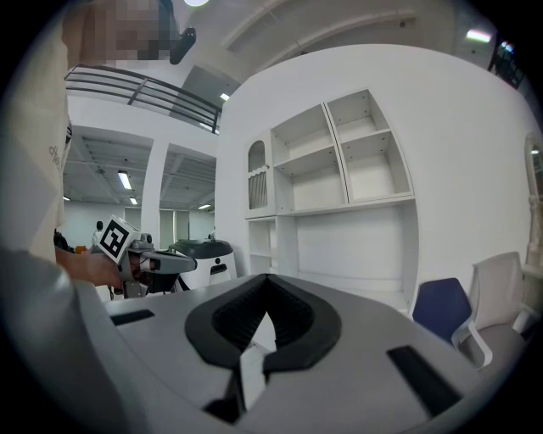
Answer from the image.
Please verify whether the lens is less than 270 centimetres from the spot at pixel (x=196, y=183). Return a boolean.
False
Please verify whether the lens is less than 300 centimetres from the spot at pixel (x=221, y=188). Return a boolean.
True
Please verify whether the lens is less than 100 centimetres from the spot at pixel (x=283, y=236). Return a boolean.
True
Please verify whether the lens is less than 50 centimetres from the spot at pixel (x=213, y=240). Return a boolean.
False
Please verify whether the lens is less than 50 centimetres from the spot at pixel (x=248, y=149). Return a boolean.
False
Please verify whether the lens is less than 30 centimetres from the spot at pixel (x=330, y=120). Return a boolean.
False
